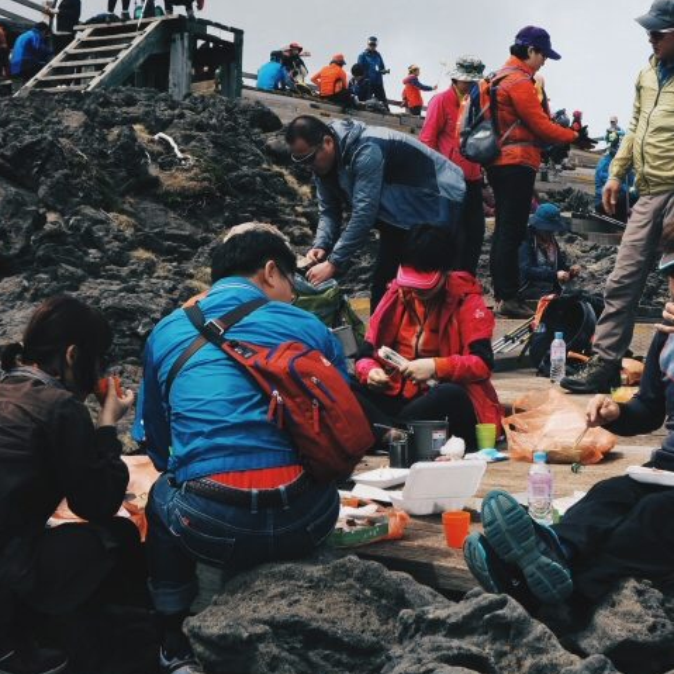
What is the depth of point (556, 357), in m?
8.211
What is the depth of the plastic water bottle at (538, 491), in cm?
475.0
